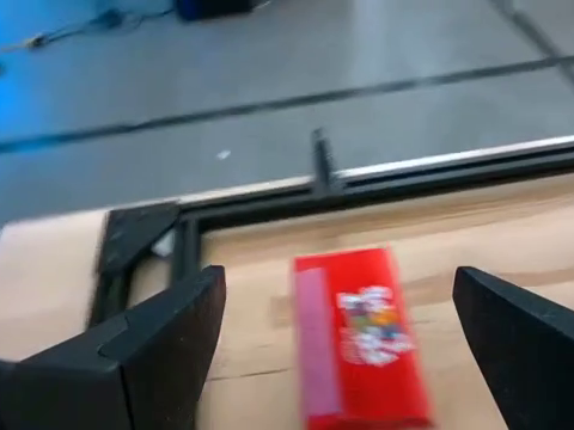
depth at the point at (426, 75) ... 1.83 m.
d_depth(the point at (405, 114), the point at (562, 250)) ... 1.39 m.
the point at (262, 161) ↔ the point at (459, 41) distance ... 1.29 m.
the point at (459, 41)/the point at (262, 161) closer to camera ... The point at (262, 161).
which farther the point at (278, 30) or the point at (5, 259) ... The point at (278, 30).
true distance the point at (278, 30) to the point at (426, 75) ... 0.94 m.
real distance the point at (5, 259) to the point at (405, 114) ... 1.60 m.
